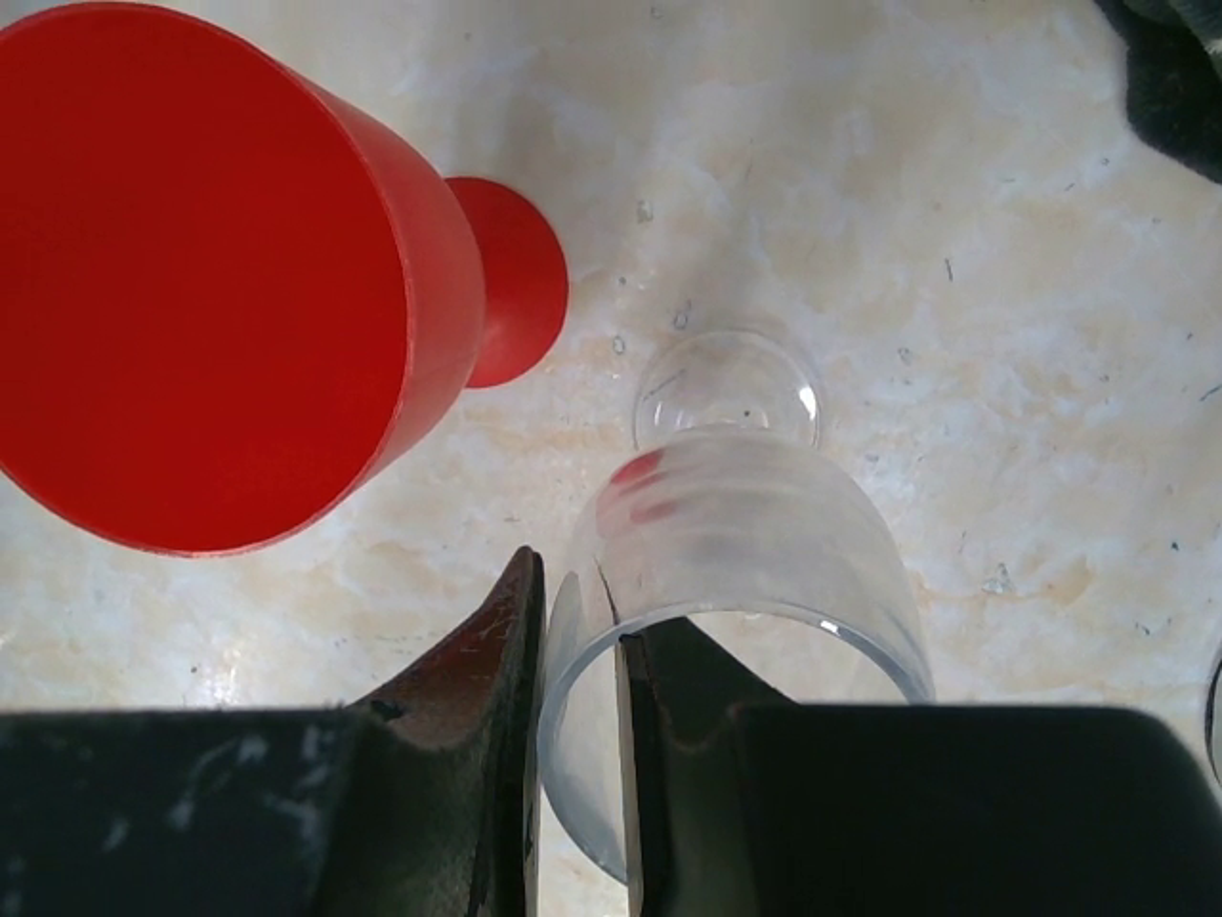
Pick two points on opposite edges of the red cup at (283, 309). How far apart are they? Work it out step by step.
Physical size ≈ 6.9 cm
Endpoints: (283, 67), (283, 535)
Size in the image = 535 - 67 = 468 px
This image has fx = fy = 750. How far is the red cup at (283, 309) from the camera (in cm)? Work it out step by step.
Depth = focal length × physical size / size in the image = 750 × 6.9 / 468 = 11.1 cm
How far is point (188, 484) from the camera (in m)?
0.121
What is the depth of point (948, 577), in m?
0.282
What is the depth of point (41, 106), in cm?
10.8
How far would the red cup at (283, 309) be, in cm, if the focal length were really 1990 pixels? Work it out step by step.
Depth = focal length × physical size / size in the image = 1990 × 6.9 / 468 = 29.3 cm
